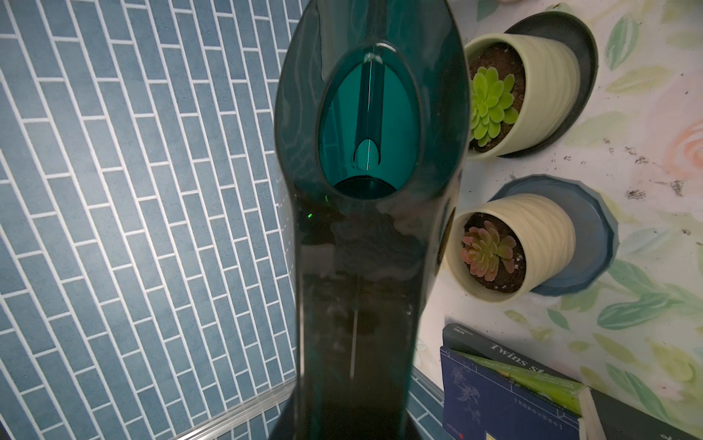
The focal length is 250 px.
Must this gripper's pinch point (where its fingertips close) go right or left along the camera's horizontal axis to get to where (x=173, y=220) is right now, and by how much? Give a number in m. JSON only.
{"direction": "left", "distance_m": 0.375}

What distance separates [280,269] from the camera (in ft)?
2.16

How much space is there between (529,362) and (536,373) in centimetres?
4.3

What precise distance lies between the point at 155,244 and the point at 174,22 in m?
0.43

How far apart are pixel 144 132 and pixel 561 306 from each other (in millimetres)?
759

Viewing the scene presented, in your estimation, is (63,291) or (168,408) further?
(168,408)

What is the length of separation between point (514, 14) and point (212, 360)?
803 mm

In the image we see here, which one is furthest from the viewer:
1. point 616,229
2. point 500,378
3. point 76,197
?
point 76,197

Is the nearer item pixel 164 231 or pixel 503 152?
pixel 503 152

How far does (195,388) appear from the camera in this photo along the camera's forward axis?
0.60m

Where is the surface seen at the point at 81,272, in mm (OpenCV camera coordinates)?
(-519, 66, 485)

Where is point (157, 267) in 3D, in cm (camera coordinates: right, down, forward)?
(-40.7, 6.3, 53.8)

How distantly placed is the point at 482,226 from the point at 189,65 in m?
0.64

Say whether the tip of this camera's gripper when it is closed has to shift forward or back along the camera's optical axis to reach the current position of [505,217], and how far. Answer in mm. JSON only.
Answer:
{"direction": "forward", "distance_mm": 143}

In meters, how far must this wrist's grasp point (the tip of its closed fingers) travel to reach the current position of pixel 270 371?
0.69

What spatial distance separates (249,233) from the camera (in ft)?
2.02

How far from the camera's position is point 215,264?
588 mm

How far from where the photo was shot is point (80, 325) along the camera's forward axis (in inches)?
19.52

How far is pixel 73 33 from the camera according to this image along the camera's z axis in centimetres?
44.9

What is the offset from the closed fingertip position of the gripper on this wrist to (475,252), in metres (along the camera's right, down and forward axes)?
(0.153, -0.032, 0.191)

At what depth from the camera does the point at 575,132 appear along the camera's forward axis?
254mm

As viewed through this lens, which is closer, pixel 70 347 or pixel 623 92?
pixel 623 92

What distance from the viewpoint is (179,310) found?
1.857ft

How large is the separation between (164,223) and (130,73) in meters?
0.28

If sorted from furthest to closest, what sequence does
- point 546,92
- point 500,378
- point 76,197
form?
1. point 76,197
2. point 500,378
3. point 546,92

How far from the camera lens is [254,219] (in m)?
0.62

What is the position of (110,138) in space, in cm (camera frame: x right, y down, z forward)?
(-45.8, -17.9, 48.3)
